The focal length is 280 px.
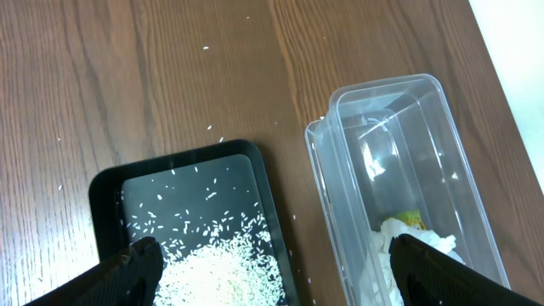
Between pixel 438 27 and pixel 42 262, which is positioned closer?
pixel 42 262

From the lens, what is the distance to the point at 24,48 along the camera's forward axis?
0.337 metres

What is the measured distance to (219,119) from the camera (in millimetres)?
360

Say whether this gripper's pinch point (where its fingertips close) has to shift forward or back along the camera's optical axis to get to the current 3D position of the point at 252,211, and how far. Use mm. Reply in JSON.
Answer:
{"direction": "forward", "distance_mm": 248}

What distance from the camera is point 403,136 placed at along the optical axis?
1.253ft

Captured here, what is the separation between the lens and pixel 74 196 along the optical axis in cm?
31.6

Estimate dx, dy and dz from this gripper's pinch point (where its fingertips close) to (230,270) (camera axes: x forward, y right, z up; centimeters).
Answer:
(23.0, -5.0, -10.5)

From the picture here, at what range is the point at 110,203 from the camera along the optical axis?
314mm

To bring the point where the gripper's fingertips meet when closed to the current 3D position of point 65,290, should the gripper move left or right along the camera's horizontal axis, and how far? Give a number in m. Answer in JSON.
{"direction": "left", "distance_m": 0.046}

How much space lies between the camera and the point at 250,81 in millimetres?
377

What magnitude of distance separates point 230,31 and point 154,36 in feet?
0.335

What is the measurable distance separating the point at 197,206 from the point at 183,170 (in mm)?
47

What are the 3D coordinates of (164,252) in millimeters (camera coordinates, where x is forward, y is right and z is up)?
(318, -127, -114)

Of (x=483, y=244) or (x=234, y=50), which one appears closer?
(x=483, y=244)

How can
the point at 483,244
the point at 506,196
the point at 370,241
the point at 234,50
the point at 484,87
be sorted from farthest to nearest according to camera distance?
the point at 484,87
the point at 506,196
the point at 234,50
the point at 483,244
the point at 370,241

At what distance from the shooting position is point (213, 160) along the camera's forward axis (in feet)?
1.139

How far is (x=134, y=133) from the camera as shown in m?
0.339

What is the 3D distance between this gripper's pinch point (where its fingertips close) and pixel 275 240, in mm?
252

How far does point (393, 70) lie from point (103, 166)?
0.420m

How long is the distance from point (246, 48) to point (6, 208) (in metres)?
0.341

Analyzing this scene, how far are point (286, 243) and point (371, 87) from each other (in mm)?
207

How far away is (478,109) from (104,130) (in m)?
0.539

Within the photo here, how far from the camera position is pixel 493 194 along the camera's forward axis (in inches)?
15.98

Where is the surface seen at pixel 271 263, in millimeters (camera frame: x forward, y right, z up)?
(335, -3, -133)

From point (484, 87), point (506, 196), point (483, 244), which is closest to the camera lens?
point (483, 244)

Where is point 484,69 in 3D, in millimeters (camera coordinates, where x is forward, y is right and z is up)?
(447, 345, 138)

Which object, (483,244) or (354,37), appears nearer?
(483,244)
